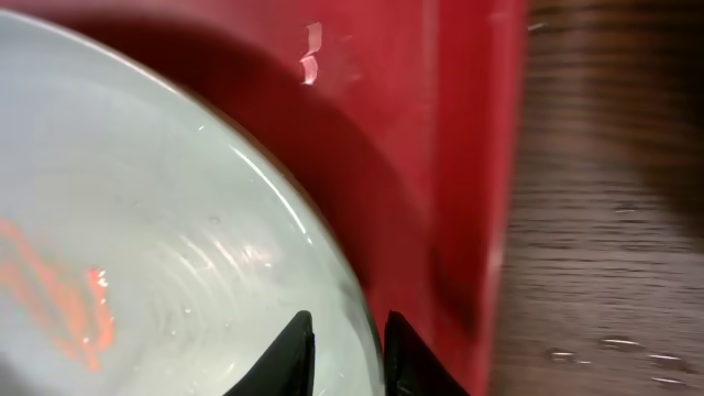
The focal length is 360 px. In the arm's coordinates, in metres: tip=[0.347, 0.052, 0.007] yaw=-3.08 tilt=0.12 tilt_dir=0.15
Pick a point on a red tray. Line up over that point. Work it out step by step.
Red tray: pixel (387, 133)
Where the gripper would land: (353, 296)
Gap right in the image ≈ 0.008 m
Gap up in the image ≈ 0.048 m
Image right, in the arm's axes = (cos(yaw), sin(yaw)) = (cos(-3.08), sin(-3.08)) = (-0.998, -0.062)
Image up, in the arm's axes = (-sin(yaw), cos(yaw)) = (0.062, -0.998)
Move = gap right · image right + gap up · image up = 0.008 · (-0.998, -0.062) + 0.048 · (0.062, -0.998) = (-0.005, -0.048) m
Goal = tip + move = (0.347, 0.052) + (-0.005, -0.048) = (0.342, 0.004) m
Distance to move = √((-0.005)² + (-0.048)²) = 0.048 m
Lined up before the move (within 0.02 m)? 0.048 ≥ 0.02, so no
